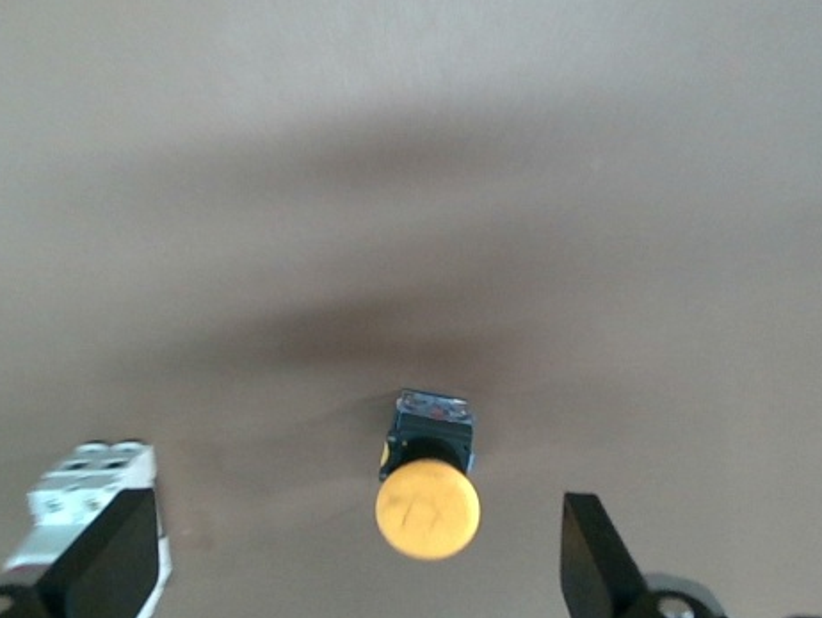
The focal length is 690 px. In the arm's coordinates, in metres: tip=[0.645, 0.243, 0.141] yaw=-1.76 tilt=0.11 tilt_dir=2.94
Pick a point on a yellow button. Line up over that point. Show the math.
Yellow button: at (427, 506)
Where the gripper would land: (384, 317)
Offset right in the image ~ 0.016 m
Offset up in the image ~ -0.049 m
Image right, in the arm's axes = (cos(yaw), sin(yaw)) = (cos(-1.76), sin(-1.76)) = (-0.188, -0.982)
Image up, in the arm's axes = (-sin(yaw), cos(yaw)) = (0.982, -0.188)
Move = offset right * image right + offset up * image up = 0.016 * (-0.188, -0.982) + (-0.049) * (0.982, -0.188) = (-0.051, -0.007) m
Target = tip + move = (0.645, 0.243) + (-0.051, -0.007) = (0.594, 0.236) m
Length of the move = sqrt((-0.051)**2 + (-0.007)**2) = 0.051 m
Lined up to begin with (within 0.02 m)? 0.051 >= 0.02, so no
